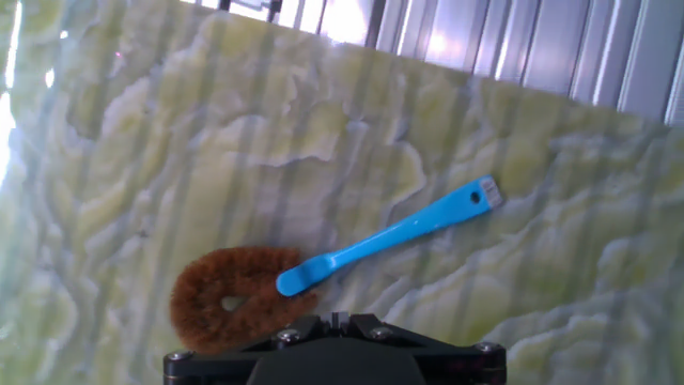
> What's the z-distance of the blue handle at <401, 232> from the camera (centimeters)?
approximately 36.9 centimeters
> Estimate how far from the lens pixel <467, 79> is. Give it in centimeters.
approximately 38.2 centimeters
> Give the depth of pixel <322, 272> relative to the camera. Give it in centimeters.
approximately 37.0 centimeters
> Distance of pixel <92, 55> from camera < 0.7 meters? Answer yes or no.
yes
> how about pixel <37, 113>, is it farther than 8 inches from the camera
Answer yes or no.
yes
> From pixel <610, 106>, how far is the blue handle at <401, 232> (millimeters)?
approximately 194 millimeters
